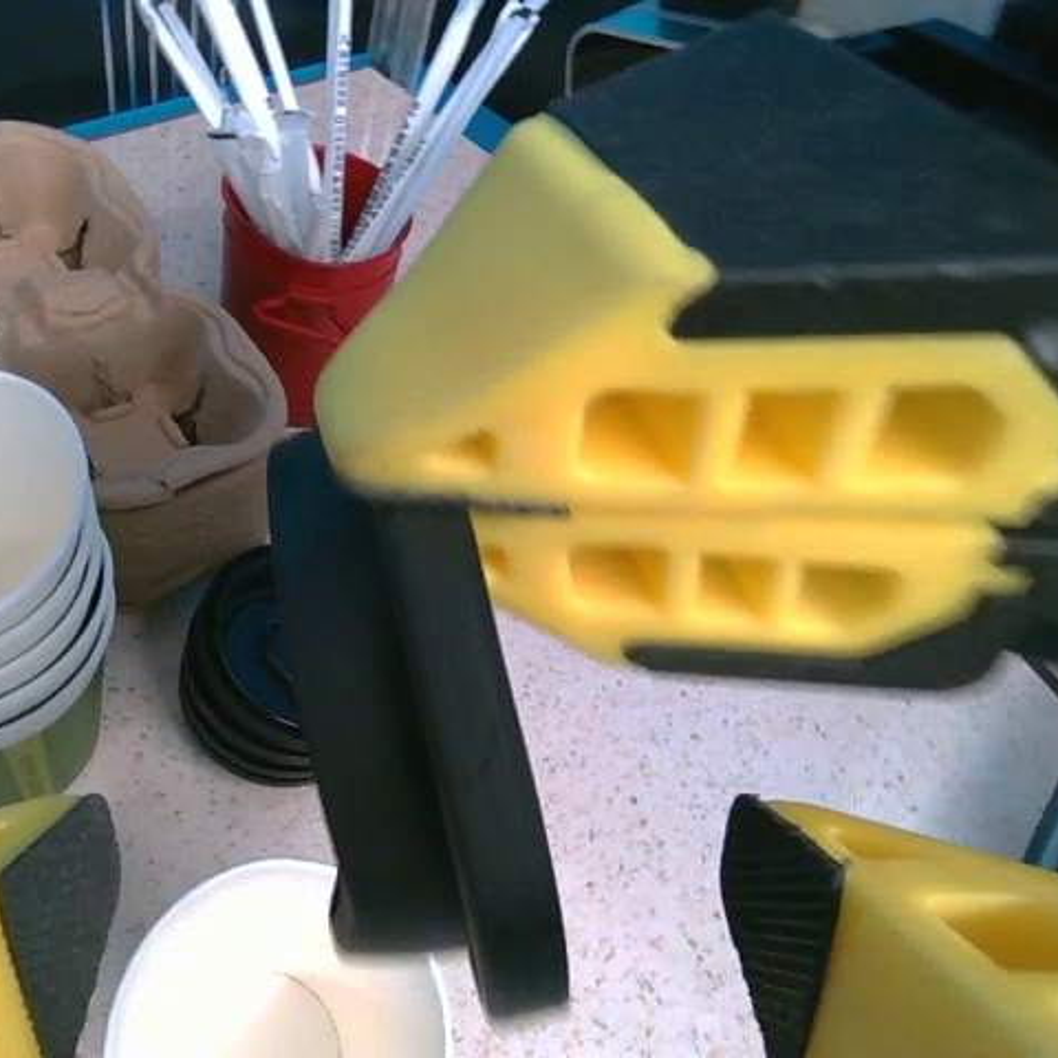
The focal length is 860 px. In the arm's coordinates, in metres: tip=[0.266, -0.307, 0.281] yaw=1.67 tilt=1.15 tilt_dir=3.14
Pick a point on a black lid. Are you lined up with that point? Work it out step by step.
Black lid: at (408, 748)
Where the gripper would land, going straight down: (419, 843)
Gap right in the image ≈ -0.005 m
Gap up in the image ≈ 0.004 m
Image right, in the arm's axes = (cos(yaw), sin(yaw)) = (cos(1.67), sin(1.67)) = (-0.099, 0.995)
Image up, in the arm's axes = (-sin(yaw), cos(yaw)) = (-0.995, -0.099)
Move = gap right × image right + gap up × image up = -0.005 × (-0.099, 0.995) + 0.004 × (-0.995, -0.099) = (-0.003, -0.005) m
New position = tip + move = (0.266, -0.307) + (-0.003, -0.005) = (0.263, -0.312) m
Length of the move = √((-0.003)² + (-0.005)²) = 0.006 m
Lined up (within 0.02 m)? 0.006 < 0.02, so yes
